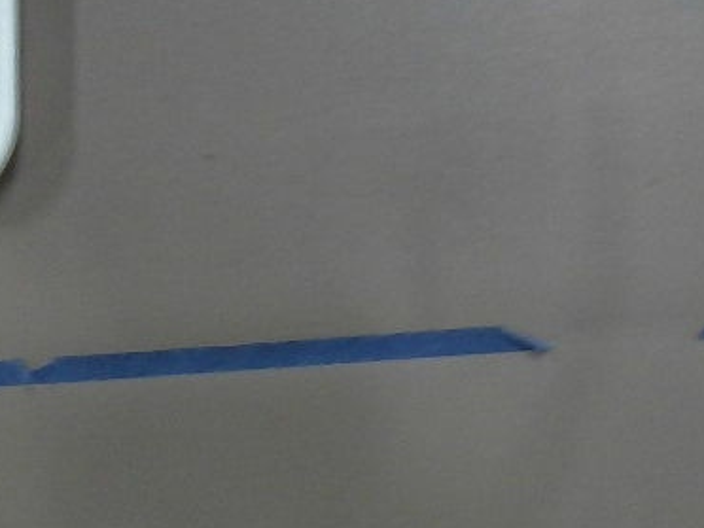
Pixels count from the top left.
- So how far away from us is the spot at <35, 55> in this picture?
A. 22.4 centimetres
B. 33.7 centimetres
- B
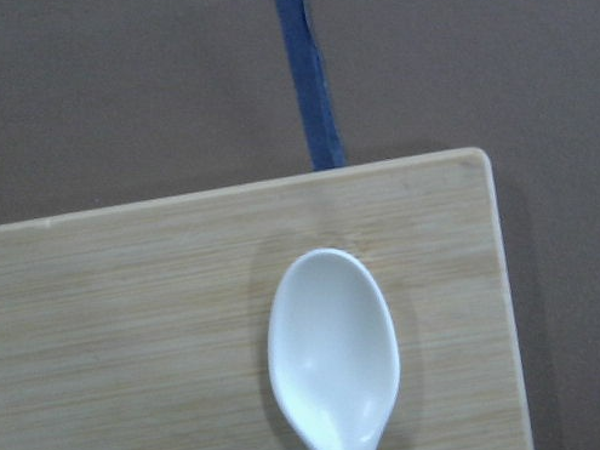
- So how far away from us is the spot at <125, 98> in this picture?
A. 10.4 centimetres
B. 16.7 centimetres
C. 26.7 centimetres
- B
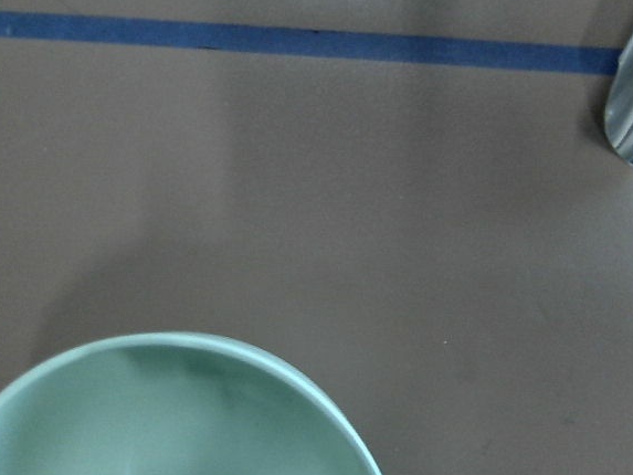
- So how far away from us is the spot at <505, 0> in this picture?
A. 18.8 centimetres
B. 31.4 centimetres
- A
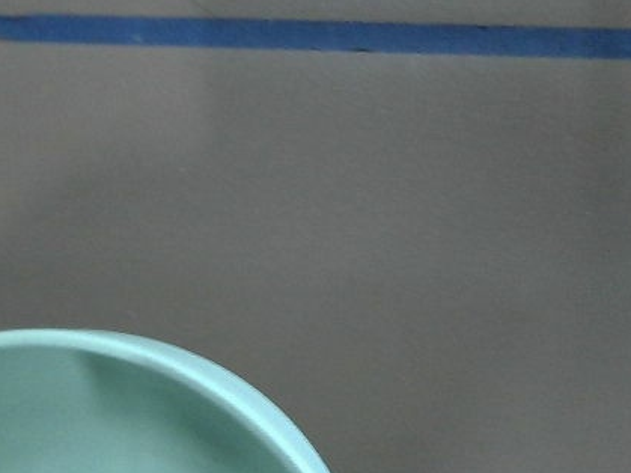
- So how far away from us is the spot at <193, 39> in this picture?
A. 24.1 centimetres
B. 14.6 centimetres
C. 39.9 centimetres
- A
